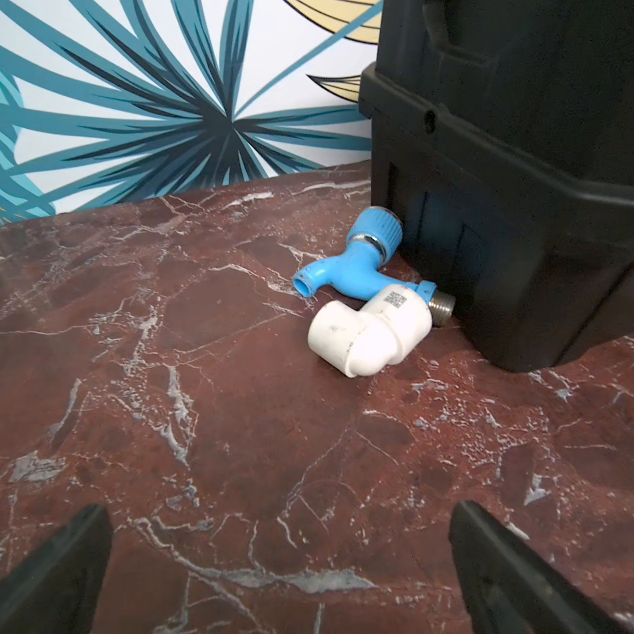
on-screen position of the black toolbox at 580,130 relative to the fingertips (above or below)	above
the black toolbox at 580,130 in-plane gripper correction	10.5cm right / 8.6cm up
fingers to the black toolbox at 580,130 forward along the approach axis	7.5cm
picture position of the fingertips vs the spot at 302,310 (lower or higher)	lower
